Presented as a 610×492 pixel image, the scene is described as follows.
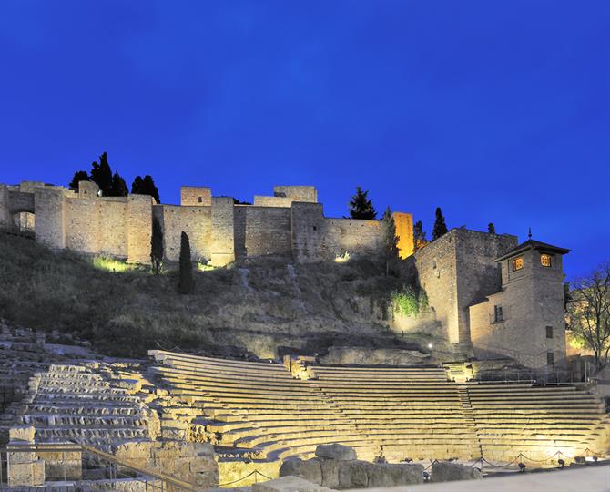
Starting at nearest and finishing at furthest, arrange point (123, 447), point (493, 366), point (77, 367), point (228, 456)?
point (123, 447) < point (228, 456) < point (77, 367) < point (493, 366)

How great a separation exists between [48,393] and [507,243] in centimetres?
3193

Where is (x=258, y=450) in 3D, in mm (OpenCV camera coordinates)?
(-1050, 4577, 13422)

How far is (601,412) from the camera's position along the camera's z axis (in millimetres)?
22094

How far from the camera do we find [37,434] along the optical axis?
33.0 feet

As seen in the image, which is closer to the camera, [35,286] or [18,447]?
[18,447]

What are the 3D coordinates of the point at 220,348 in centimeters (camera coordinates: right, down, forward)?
(-422, 513, 3000)

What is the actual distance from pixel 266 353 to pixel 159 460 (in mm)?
23397

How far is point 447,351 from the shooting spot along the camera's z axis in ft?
116

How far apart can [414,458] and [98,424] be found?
43.6 ft

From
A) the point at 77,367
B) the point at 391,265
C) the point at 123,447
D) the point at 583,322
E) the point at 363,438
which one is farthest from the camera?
the point at 391,265

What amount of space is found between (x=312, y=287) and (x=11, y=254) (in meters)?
19.6

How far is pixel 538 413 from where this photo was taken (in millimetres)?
22875

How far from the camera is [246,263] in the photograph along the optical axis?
45250 mm

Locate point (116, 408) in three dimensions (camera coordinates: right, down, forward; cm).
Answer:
(-387, 333, 1228)

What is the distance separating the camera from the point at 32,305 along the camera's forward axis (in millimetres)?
30797

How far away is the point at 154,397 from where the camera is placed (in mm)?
15102

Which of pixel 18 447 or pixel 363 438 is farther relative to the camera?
pixel 363 438

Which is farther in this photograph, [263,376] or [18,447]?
[263,376]

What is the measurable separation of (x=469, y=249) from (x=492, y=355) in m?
7.19

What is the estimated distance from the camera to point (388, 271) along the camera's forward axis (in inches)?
1831

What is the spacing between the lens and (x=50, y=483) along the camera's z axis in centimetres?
793

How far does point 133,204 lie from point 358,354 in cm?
2248
